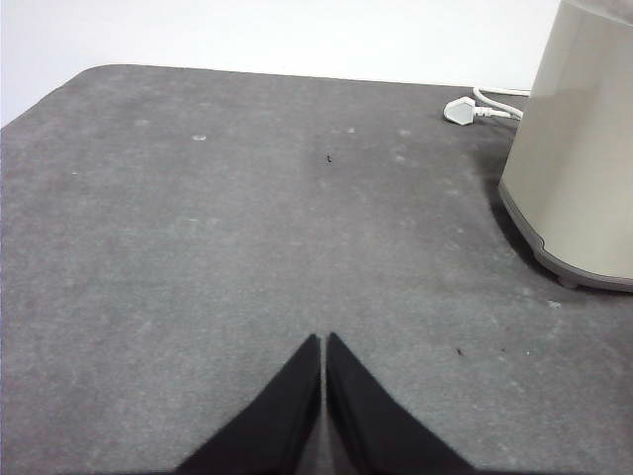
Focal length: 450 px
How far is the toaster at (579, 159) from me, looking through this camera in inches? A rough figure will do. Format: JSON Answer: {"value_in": 11}
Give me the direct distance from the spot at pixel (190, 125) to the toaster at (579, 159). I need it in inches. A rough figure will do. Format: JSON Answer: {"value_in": 16}
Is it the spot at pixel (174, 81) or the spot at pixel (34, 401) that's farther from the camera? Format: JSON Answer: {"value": "spot at pixel (174, 81)"}
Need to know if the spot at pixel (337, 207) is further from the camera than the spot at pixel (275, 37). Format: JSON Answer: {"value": false}
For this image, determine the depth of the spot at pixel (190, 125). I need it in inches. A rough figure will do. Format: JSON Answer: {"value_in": 21}
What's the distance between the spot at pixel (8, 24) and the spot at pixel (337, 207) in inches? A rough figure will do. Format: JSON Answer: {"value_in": 24}
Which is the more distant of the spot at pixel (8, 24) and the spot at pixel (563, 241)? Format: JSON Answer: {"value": "spot at pixel (8, 24)"}
